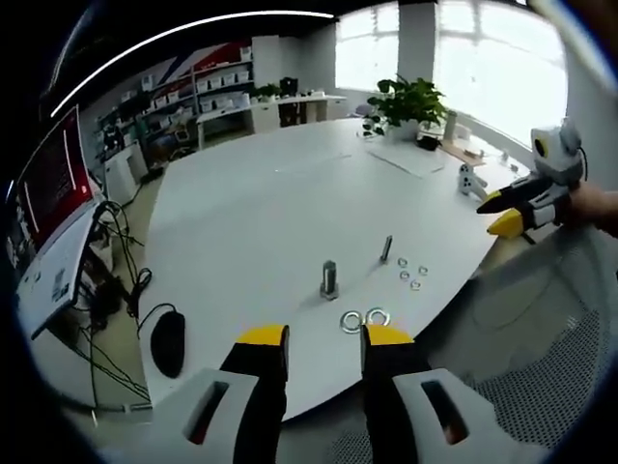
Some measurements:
* **lens-to-surface at (182, 226) distance:** 0.44 meters
* **the surface at (466, 171) observed depth:** 0.61 meters
* **depth to the surface at (202, 264):** 0.35 meters
